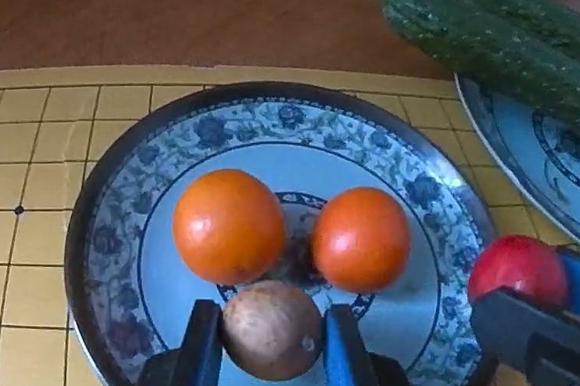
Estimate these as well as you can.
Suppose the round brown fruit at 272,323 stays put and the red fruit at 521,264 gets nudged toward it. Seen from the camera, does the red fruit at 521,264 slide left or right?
left
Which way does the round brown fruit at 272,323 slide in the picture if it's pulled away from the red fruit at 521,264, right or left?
left
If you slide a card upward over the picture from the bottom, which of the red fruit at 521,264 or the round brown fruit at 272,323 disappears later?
the red fruit
